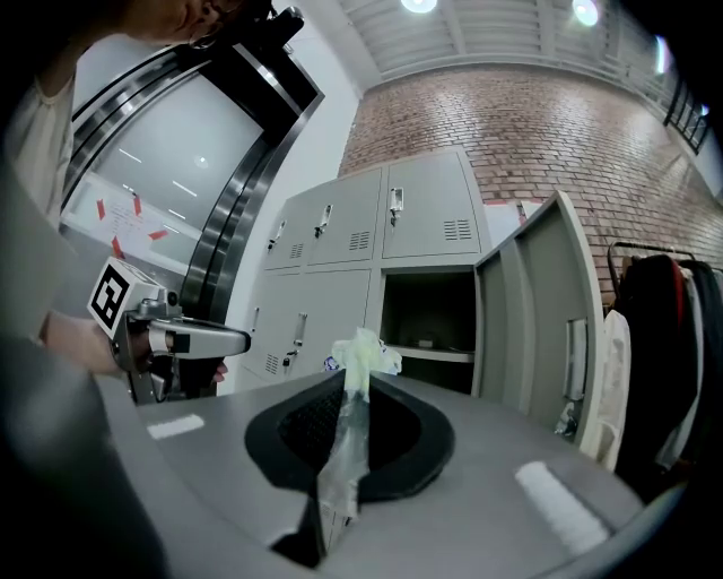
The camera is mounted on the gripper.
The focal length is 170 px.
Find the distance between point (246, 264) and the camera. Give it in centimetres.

70.6 cm

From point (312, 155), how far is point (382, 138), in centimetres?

75.3 cm

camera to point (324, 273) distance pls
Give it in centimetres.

56.3 cm

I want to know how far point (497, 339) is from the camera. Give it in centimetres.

26.2 cm

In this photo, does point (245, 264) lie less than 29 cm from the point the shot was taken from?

No

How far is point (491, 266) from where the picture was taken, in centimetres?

30.8 cm

